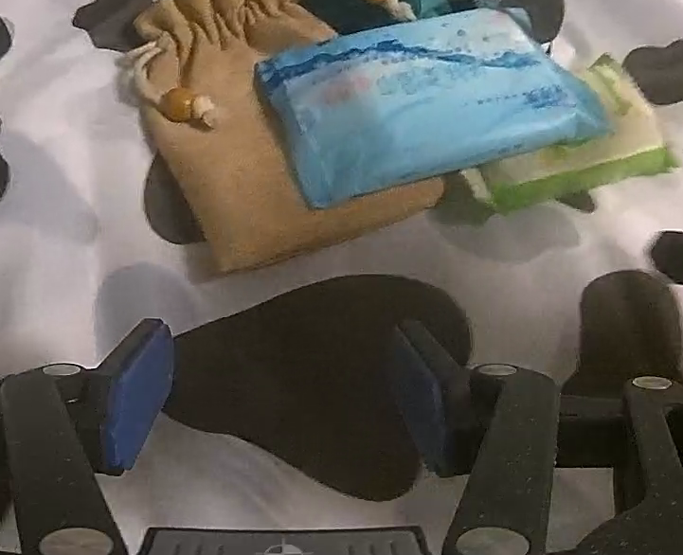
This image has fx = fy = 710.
Which is the closer of the two, the spot at pixel (178, 223) or the spot at pixel (403, 552)?
The spot at pixel (403, 552).
From the camera's point of view, is the spot at pixel (518, 413) or the spot at pixel (160, 171) farther away?
The spot at pixel (160, 171).
Which one's nearer, the spot at pixel (251, 410) or the spot at pixel (417, 77)?
The spot at pixel (251, 410).
